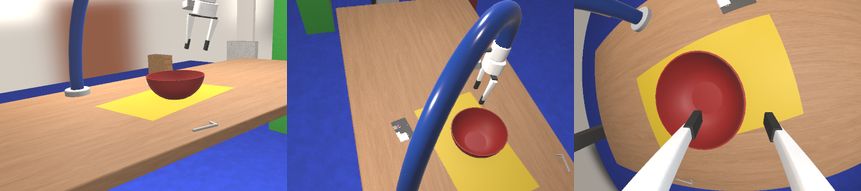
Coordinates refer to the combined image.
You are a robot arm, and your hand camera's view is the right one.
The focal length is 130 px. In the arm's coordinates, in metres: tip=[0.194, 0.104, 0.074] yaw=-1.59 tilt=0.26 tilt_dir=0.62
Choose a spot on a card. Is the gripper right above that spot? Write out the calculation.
Card: at (736, 1)
Spot straight below the gripper: (741, 102)
Offset right in the picture: about -0.019 m
Offset up in the picture: about 0.236 m
Picture right, in the arm's axes = (cos(yaw), sin(yaw)) = (cos(-1.59), sin(-1.59)) = (-0.019, -1.000)
Picture up, in the arm's axes = (-sin(yaw), cos(yaw)) = (1.000, -0.019)
Move = offset right * picture right + offset up * picture up = -0.019 * (-0.019, -1.000) + 0.236 * (1.000, -0.019) = (0.236, 0.015) m
New position = tip + move = (0.194, 0.104) + (0.236, 0.015) = (0.430, 0.119) m
Distance to move = sqrt(0.236^2 + 0.015^2) = 0.236 m
Lined up (within 0.02 m)? 0.236 >= 0.02, so no
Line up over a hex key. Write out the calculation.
Hex key: at (685, 181)
Spot straight below the gripper: (741, 102)
Offset right in the picture: about -0.175 m
Offset up in the picture: about -0.282 m
Picture right, in the arm's axes = (cos(yaw), sin(yaw)) = (cos(-1.59), sin(-1.59)) = (-0.019, -1.000)
Picture up, in the arm's axes = (-sin(yaw), cos(yaw)) = (1.000, -0.019)
Move = offset right * picture right + offset up * picture up = -0.175 * (-0.019, -1.000) + (-0.282) * (1.000, -0.019) = (-0.279, 0.180) m
New position = tip + move = (0.194, 0.104) + (-0.279, 0.180) = (-0.085, 0.284) m
Distance to move = sqrt((-0.279)^2 + 0.180^2) = 0.332 m
Already lined up (within 0.02 m)? 0.332 >= 0.02, so no
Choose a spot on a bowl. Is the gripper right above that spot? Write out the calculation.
Bowl: at (703, 93)
Spot straight below the gripper: (741, 102)
Offset right in the picture: about -0.089 m
Offset up in the picture: about 0.010 m
Picture right, in the arm's axes = (cos(yaw), sin(yaw)) = (cos(-1.59), sin(-1.59)) = (-0.019, -1.000)
Picture up, in the arm's axes = (-sin(yaw), cos(yaw)) = (1.000, -0.019)
Move = offset right * picture right + offset up * picture up = -0.089 * (-0.019, -1.000) + 0.010 * (1.000, -0.019) = (0.012, 0.089) m
New position = tip + move = (0.194, 0.104) + (0.012, 0.089) = (0.206, 0.193) m
Distance to move = sqrt(0.012^2 + 0.089^2) = 0.090 m
Lined up (within 0.02 m)? 0.090 >= 0.02, so no
